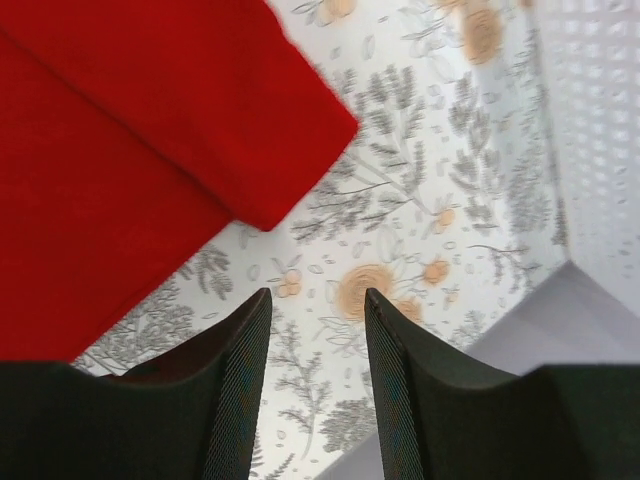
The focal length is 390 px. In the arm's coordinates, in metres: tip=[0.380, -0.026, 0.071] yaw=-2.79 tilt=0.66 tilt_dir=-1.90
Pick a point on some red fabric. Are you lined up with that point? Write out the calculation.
Red fabric: pixel (161, 120)
Where the gripper would land, going straight down: (263, 240)
Offset right in the image ≈ -0.042 m
Offset up in the image ≈ 0.061 m
Image right, in the arm's axes = (cos(yaw), sin(yaw)) = (cos(-2.79), sin(-2.79)) = (-0.939, -0.344)
Image up, in the arm's axes = (-sin(yaw), cos(yaw)) = (0.344, -0.939)
Move = offset right · image right + offset up · image up = -0.042 · (-0.939, -0.344) + 0.061 · (0.344, -0.939) = (0.060, -0.043) m
Target = tip + move = (0.380, -0.026) + (0.060, -0.043) = (0.440, -0.069) m
Distance to move = √(0.060² + (-0.043)²) = 0.074 m
Lined up (within 0.02 m)? 0.074 ≥ 0.02, so no
